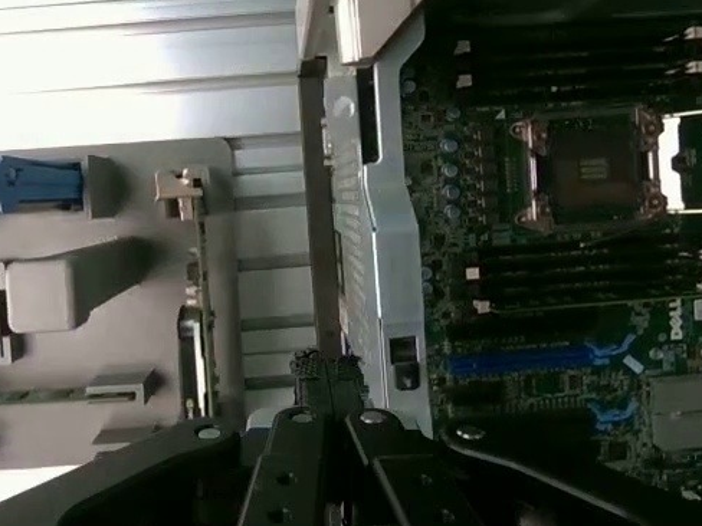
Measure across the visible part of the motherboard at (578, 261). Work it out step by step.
Real size ≈ 24.8 cm
Endpoints: (578, 25), (578, 417)
Apparent size = 417 − 25 = 392 px
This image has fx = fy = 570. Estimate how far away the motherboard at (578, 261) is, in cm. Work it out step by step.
Depth = focal length × real size ÷ apparent size = 570 × 24.8 ÷ 392 = 36.1 cm
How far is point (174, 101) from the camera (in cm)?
36.4
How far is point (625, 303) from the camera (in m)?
0.354
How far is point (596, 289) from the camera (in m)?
0.354
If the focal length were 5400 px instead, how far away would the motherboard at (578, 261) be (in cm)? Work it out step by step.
Depth = focal length × real size ÷ apparent size = 5400 × 24.8 ÷ 392 = 341.6 cm
